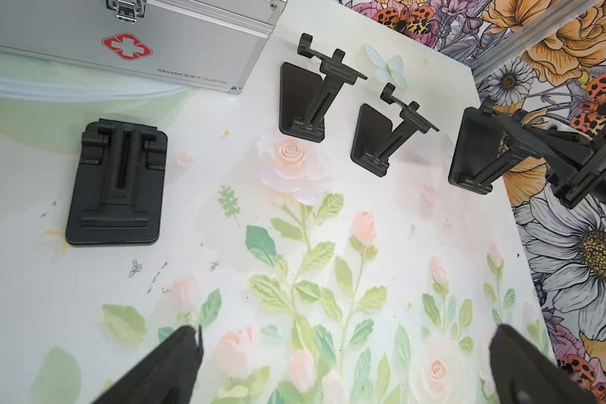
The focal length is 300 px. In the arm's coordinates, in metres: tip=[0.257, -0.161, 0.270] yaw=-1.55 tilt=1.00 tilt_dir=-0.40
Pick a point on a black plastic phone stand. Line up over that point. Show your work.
Black plastic phone stand: at (373, 142)
Going straight down, the gripper lands at: (201, 322)
Error right in the image ≈ 0.233 m
Error up in the image ≈ 0.263 m
Image right, in the arm's axes = (cos(yaw), sin(yaw)) = (cos(-1.55), sin(-1.55)) = (0.021, -1.000)
Image up, in the arm's axes = (-sin(yaw), cos(yaw)) = (1.000, 0.021)
Move = error right × image right + error up × image up = 0.233 × (0.021, -1.000) + 0.263 × (1.000, 0.021) = (0.268, -0.227) m
Target = tip + move = (0.257, -0.161) + (0.268, -0.227) = (0.525, -0.388) m
Distance to move = √(0.268² + (-0.227)²) = 0.351 m
Lined up to begin with (within 0.02 m)? 0.351 ≥ 0.02, so no
